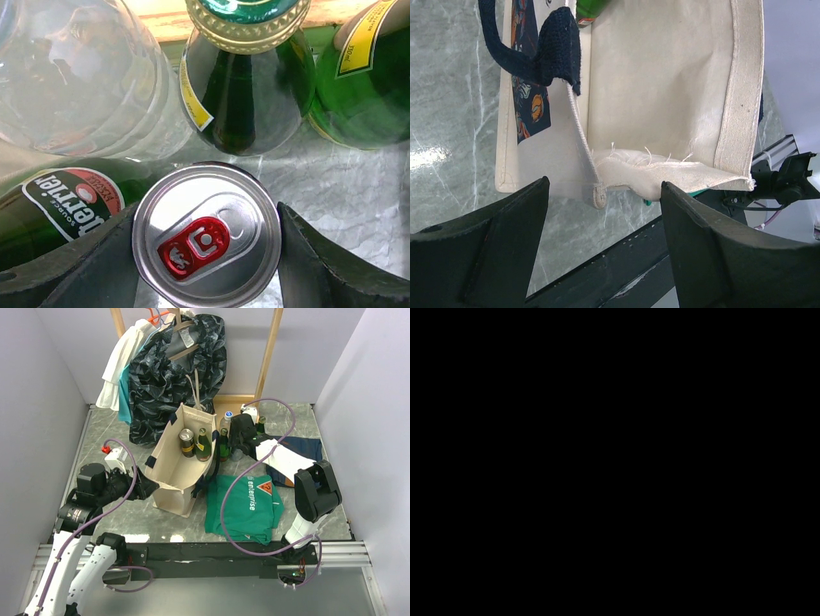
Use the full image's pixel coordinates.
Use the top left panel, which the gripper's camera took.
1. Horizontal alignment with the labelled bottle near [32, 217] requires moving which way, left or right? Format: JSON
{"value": "left"}
